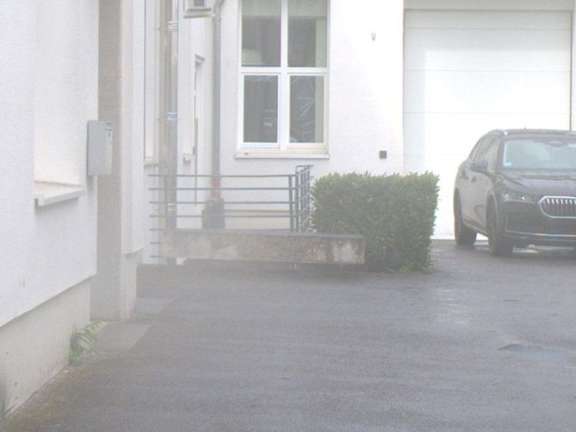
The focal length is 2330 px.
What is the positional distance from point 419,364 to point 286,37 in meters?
24.7

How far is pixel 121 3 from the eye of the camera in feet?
53.6

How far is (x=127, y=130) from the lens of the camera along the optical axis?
44.9 feet

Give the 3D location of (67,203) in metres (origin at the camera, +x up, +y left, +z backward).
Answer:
(0.06, 1.10, -11.60)

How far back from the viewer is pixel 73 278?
12358mm

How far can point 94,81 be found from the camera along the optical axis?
13.2 meters

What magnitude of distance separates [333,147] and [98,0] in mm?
20400

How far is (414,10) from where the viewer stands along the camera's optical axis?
109 ft

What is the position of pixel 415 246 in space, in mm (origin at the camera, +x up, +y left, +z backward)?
(-305, -1282, -23346)

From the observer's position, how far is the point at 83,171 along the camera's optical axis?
13190 mm

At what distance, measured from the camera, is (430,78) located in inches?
1334

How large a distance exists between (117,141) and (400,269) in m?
10.9

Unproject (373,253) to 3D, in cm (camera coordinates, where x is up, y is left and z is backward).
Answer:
(-35, -80, -2189)

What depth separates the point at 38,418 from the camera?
11191 millimetres

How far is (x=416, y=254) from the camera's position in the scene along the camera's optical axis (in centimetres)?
2340
